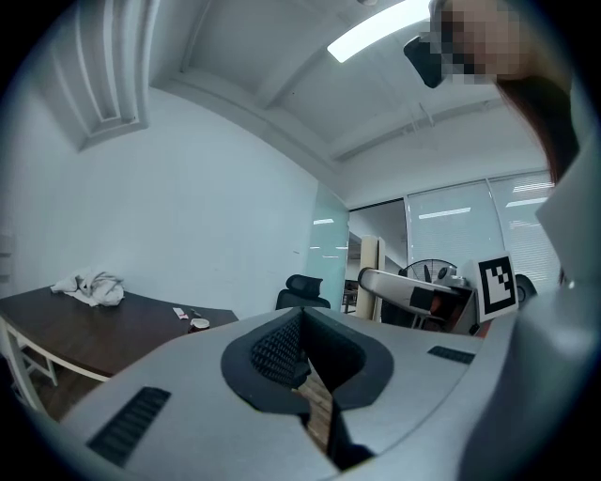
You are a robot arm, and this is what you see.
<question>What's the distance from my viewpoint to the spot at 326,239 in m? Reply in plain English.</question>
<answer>It's roughly 2.16 meters from the lens.</answer>
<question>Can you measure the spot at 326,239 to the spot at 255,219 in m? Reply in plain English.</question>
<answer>The distance is about 1.13 meters.</answer>
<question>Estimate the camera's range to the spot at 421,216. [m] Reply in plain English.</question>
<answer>It's roughly 1.72 meters from the lens.</answer>
